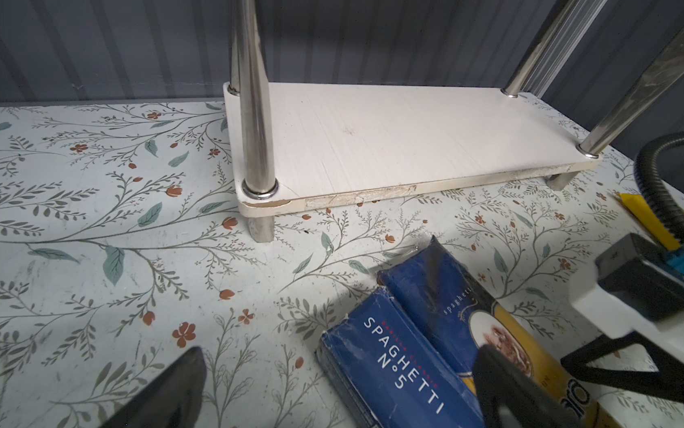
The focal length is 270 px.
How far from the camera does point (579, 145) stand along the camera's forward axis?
15.64 inches

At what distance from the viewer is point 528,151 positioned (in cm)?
36.3

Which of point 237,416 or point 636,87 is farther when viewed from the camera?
point 636,87

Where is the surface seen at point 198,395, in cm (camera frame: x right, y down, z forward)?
(-4.7, 5.5, 9.1)

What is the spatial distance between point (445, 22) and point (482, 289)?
493mm

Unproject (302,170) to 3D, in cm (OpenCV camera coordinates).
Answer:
(-3.8, -3.9, 25.8)

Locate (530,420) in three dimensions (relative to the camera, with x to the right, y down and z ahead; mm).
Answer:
(48, 49, 72)

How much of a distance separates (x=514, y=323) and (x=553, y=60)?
74.7cm

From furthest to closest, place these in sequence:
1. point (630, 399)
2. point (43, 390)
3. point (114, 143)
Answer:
point (114, 143) → point (630, 399) → point (43, 390)

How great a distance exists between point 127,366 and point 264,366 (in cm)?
9.4

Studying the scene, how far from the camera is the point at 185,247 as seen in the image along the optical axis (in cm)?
25.8

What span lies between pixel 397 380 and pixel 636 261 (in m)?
0.145

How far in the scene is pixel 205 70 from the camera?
0.428m

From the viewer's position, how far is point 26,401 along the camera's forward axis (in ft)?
0.568

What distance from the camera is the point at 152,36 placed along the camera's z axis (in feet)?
1.221

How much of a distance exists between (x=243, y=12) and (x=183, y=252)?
7.92 inches

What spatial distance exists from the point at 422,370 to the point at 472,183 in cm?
20.2

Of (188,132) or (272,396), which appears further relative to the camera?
(188,132)

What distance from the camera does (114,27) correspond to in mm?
350

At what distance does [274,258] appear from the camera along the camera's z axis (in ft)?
0.883

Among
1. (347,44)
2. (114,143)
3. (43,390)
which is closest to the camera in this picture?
(43,390)

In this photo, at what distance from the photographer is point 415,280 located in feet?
0.830

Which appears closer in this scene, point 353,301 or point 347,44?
point 353,301
